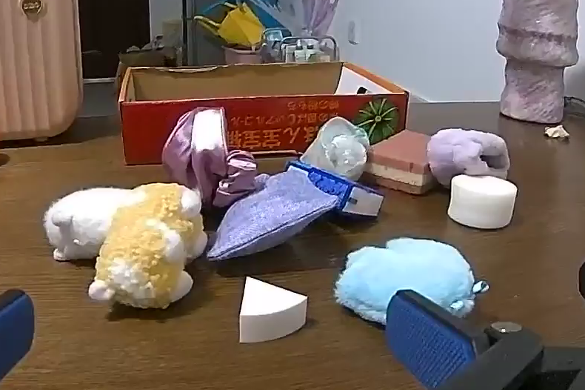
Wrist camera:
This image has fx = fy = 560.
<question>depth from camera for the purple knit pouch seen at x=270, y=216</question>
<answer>That's 37.5 cm.</answer>
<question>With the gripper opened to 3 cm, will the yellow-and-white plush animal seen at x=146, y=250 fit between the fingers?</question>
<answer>nope</answer>
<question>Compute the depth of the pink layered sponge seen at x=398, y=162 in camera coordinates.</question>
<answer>Somewhere near 50.9 cm.</answer>
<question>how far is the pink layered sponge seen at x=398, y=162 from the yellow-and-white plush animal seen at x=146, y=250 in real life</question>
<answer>Somewhere around 28.8 cm.</answer>
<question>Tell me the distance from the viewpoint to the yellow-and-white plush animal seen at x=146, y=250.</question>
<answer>Looks like 32.6 cm.</answer>
